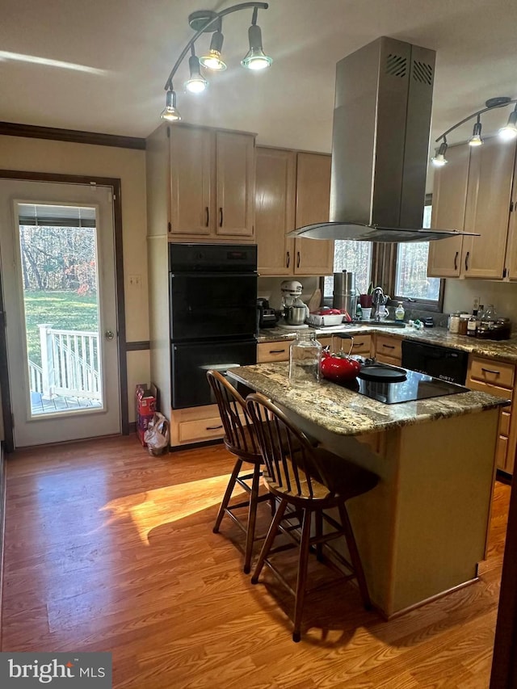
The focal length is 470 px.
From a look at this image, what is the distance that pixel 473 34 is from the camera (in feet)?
6.65

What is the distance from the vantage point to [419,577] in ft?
6.89

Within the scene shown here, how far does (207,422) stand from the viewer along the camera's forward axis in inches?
153

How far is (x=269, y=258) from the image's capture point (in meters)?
4.19

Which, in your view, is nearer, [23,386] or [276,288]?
[23,386]

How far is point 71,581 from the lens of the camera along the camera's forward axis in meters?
2.29

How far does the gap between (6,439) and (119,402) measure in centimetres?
91

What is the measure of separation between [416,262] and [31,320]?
12.3ft

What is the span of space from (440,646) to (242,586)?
2.93 feet

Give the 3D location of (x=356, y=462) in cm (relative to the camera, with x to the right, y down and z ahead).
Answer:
(46, 56, 221)

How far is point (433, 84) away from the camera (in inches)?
93.7

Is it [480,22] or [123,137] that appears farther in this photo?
[123,137]

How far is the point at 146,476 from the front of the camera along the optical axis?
11.1 ft

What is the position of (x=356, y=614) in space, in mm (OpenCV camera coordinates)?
(436, 1198, 2082)

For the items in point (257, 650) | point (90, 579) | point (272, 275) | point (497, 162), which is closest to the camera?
point (257, 650)

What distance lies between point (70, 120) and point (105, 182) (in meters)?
0.55

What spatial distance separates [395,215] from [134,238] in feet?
7.89

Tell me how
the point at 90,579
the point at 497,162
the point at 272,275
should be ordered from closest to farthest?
the point at 90,579
the point at 497,162
the point at 272,275

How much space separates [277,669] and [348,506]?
0.75 m

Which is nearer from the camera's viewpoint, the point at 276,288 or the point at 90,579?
the point at 90,579

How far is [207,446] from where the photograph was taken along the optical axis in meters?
3.95

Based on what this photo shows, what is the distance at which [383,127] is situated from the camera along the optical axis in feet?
7.33

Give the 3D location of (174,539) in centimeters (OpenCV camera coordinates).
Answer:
(-47, 110, 263)
